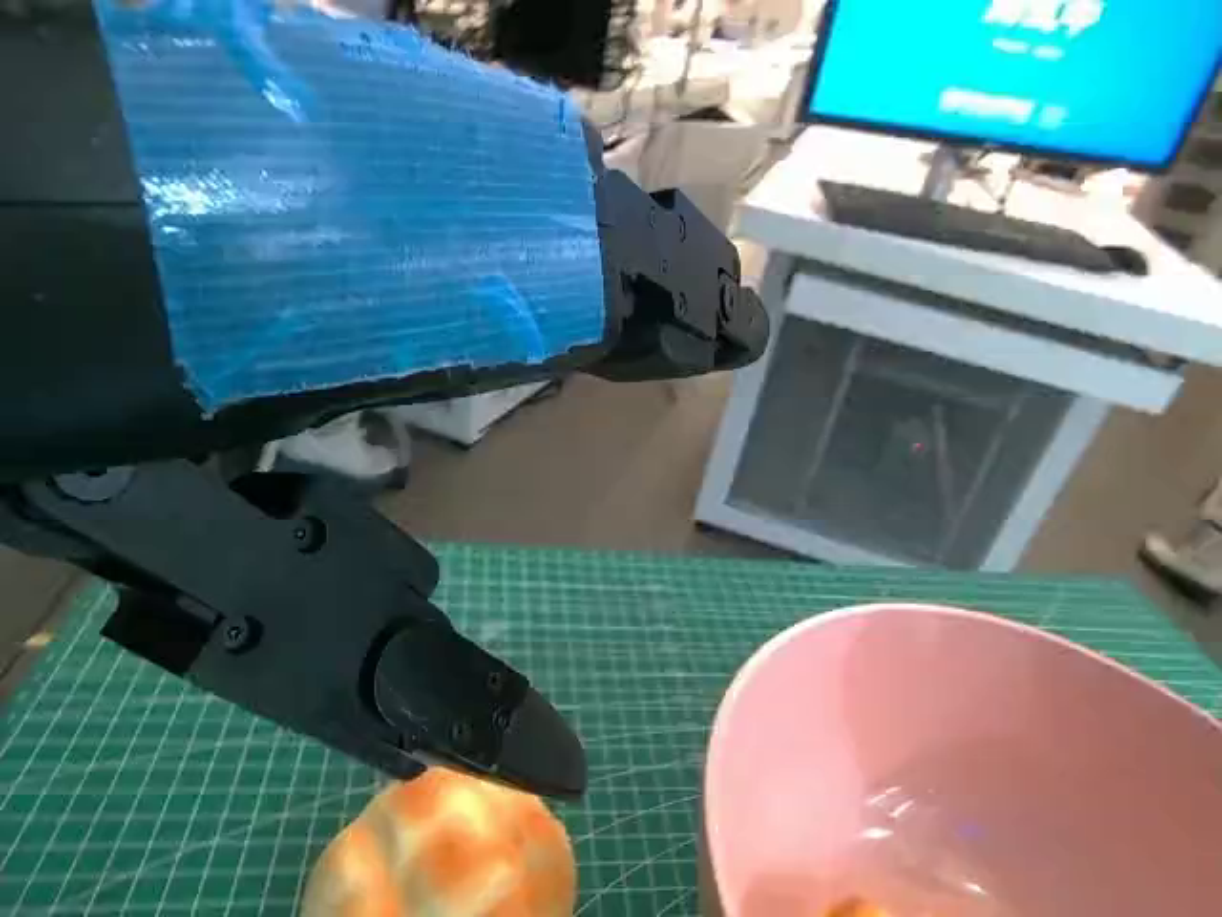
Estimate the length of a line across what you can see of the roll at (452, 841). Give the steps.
Real size ≈ 7.1 cm
Opposite edges: (331, 841), (569, 841)
Size in the image = 569 - 331 = 238 px
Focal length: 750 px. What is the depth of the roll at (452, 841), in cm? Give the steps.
Distance from the camera = focal length * real size / size in the image = 750 * 7.1 / 238 = 22.4 cm
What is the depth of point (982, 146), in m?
0.945
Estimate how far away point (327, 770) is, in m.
0.272
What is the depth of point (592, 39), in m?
1.349
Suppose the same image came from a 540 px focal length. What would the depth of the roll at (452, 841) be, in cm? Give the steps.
Distance from the camera = focal length * real size / size in the image = 540 * 7.1 / 238 = 16.1 cm
